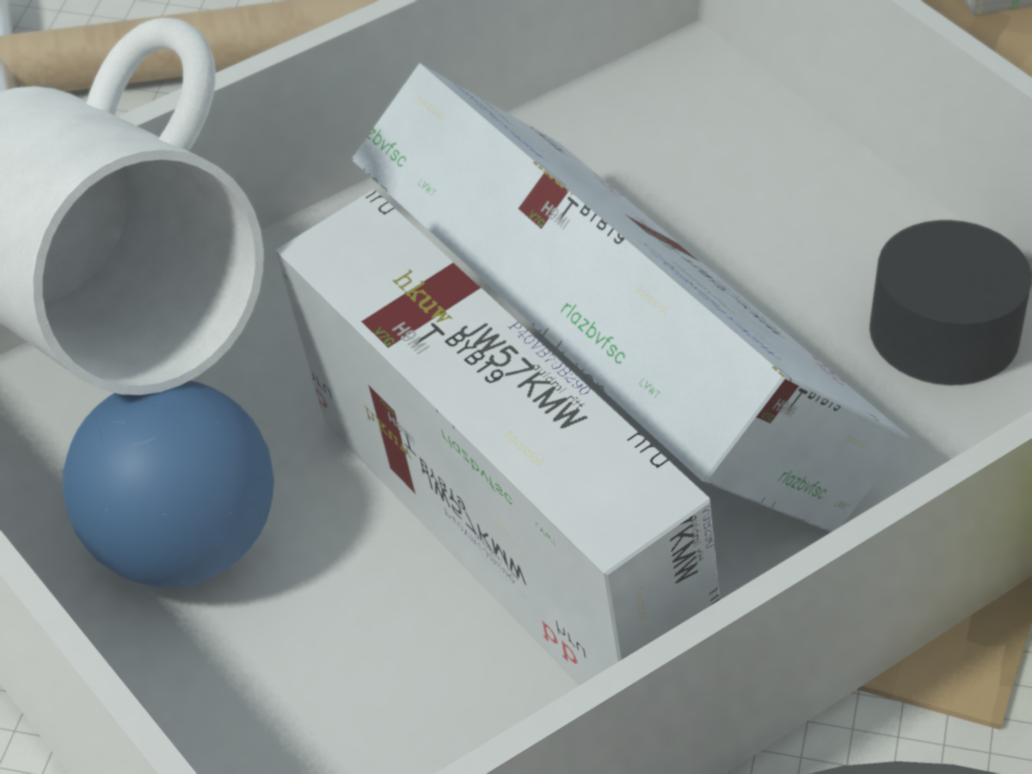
[request] What distance separates the cap at (949, 302) from the camera? Round it.
[reply] Roughly 86 cm from the viewpoint.
[request] Estimate the camera's range to the ball at (168, 484). Round it.
[reply] That's 76 cm.
[request] How far is pixel (519, 531) from where the picture was taken? Round it.
[reply] About 74 cm.
[request] If you stretched a string from the box at (630, 305) straight to the cap at (949, 302), how long would it be? Round it.
[reply] About 14 cm, straight-line.
[request] Please tell me the depth of the box at (630, 305) as seen from the camera. Round it.
[reply] Looks like 78 cm.
[request] Please report the distance between the lens and pixel (983, 622). Round it.
[reply] 80 cm or so.
[request] Camera distance of pixel (254, 599)? Round it.
[reply] 80 cm.
[request] Is it more than 110 cm from the camera to pixel (95, 414)? Reply YES or NO.
[reply] NO
